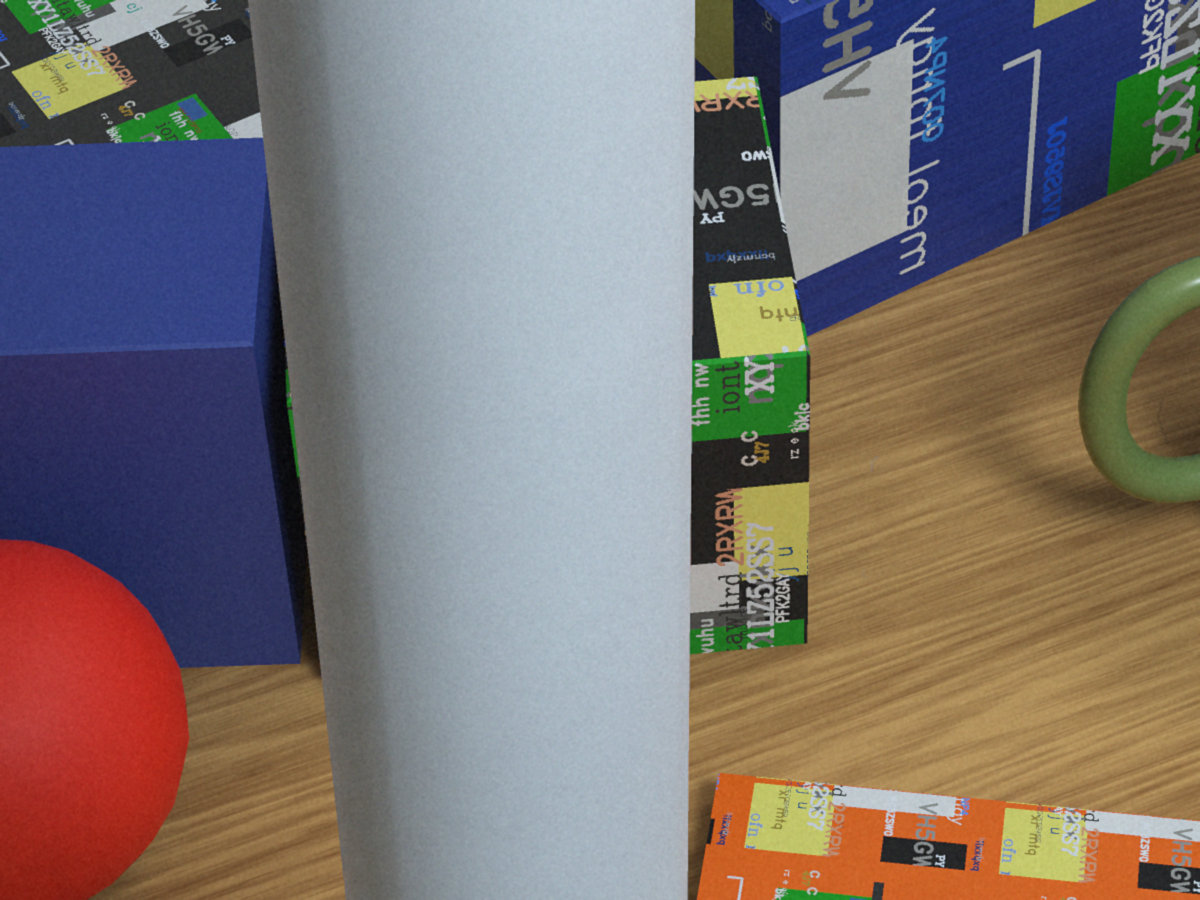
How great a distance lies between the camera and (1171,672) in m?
0.743

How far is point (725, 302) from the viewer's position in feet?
2.296

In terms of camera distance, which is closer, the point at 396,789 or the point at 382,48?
the point at 382,48

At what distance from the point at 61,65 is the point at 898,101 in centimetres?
20.7

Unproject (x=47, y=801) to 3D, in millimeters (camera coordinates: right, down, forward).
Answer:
(-105, 67, 664)

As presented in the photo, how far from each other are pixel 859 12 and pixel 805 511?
11.4cm

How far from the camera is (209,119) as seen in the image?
0.829 m

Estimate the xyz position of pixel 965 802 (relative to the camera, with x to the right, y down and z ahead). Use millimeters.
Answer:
(74, 71, 708)

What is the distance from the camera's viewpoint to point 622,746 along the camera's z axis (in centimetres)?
39.7

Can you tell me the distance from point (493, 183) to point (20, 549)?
0.378m

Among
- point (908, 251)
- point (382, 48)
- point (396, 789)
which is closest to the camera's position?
point (382, 48)

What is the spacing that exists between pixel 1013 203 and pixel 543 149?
513 mm

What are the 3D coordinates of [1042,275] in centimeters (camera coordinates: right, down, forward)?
(10.5, -4.1, 83.0)

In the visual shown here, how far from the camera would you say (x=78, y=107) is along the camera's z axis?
834mm

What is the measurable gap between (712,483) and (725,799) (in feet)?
0.211

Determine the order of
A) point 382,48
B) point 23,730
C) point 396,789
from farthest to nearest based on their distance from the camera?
point 23,730 > point 396,789 > point 382,48

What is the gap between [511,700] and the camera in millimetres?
384

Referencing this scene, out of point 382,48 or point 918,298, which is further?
point 918,298

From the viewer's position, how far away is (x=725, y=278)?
705mm

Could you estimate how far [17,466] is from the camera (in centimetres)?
70.7

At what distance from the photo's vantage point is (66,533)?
722mm

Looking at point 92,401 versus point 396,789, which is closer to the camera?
point 396,789

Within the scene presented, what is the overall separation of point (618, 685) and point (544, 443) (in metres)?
0.044
